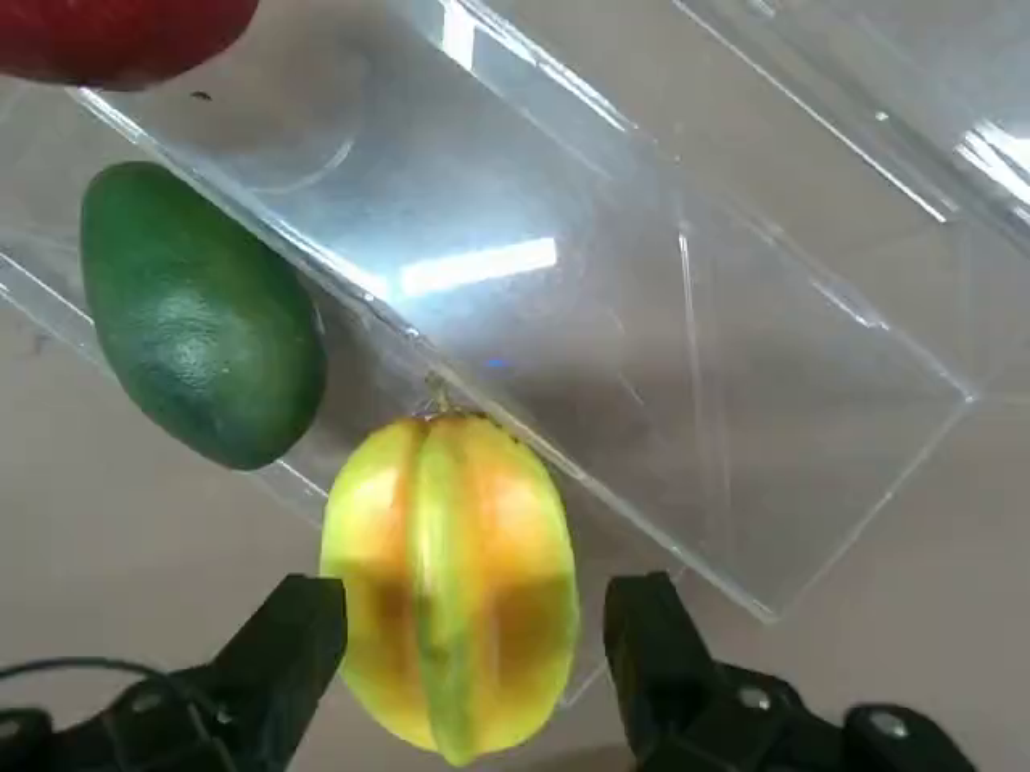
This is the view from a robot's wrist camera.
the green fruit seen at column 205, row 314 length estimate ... 81 millimeters
